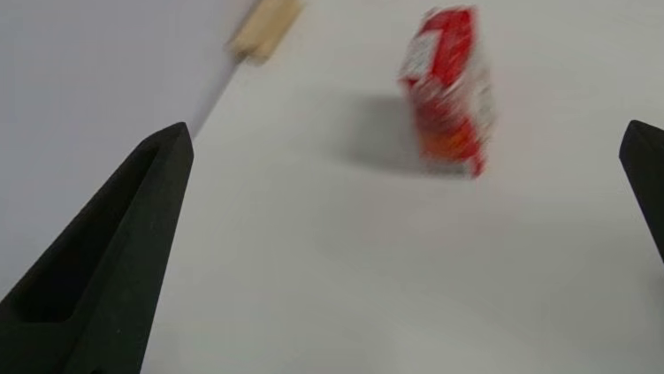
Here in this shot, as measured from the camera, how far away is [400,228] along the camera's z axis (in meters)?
0.329

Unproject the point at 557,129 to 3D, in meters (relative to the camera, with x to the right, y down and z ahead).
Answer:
(0.134, -0.034, 0.329)

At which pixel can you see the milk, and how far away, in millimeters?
(450, 93), 265 millimeters

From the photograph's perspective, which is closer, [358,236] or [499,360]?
[499,360]

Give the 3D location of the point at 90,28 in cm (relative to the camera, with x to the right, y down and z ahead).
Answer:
(-14.3, -9.4, 34.5)

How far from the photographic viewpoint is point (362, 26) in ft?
1.387

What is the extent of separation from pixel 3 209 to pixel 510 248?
278mm

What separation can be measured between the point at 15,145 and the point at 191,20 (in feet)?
0.479

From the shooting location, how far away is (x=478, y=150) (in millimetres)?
317

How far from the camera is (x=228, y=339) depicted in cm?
32.8

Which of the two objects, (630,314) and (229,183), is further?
(229,183)

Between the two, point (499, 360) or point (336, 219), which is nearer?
point (499, 360)

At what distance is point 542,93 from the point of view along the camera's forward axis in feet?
1.132

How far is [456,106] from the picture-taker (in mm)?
277

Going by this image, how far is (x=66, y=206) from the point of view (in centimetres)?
35.6

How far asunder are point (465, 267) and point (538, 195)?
5.8 centimetres

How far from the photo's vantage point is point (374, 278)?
319mm

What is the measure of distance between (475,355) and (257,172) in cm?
18.2
